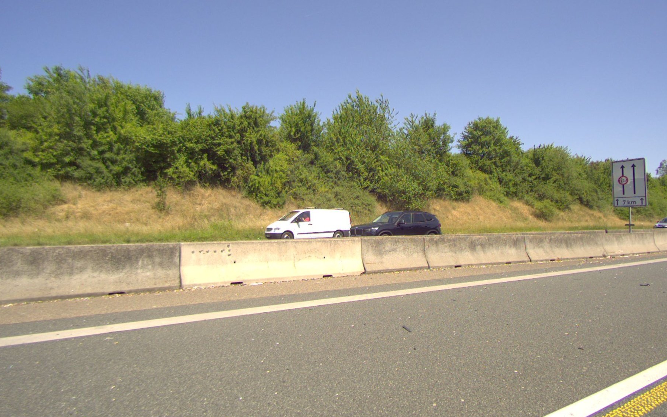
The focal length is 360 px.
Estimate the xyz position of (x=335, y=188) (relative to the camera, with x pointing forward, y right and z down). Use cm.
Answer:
(3632, 23, -191)

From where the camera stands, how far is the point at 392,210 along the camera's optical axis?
38941mm

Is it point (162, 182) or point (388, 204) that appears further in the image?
point (388, 204)

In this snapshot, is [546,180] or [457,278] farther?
[546,180]

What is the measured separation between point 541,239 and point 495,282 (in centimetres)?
550

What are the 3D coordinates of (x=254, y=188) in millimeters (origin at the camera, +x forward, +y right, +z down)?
(32456, -7011, -1708)

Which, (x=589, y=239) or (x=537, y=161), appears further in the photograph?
(x=537, y=161)

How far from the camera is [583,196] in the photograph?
64231 mm

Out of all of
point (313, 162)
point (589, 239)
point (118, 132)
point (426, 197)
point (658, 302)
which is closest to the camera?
point (658, 302)

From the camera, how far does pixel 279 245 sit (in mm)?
7710

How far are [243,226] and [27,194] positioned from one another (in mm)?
13163

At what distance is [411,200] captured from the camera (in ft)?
131

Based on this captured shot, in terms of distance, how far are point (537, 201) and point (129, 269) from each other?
56.5 meters

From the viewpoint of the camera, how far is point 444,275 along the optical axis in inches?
319

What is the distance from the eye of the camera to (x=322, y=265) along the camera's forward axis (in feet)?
26.4

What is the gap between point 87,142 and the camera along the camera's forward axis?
27328 millimetres

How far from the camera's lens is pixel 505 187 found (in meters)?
55.0

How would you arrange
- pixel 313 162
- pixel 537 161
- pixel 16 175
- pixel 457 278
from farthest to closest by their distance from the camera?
pixel 537 161, pixel 313 162, pixel 16 175, pixel 457 278

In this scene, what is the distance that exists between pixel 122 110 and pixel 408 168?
102 ft

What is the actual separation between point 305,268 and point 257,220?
19014 millimetres

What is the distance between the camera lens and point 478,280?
303 inches

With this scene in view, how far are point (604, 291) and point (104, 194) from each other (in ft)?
95.9

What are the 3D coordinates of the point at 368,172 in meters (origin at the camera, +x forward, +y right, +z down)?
(39.83, 3.83, -3.80)
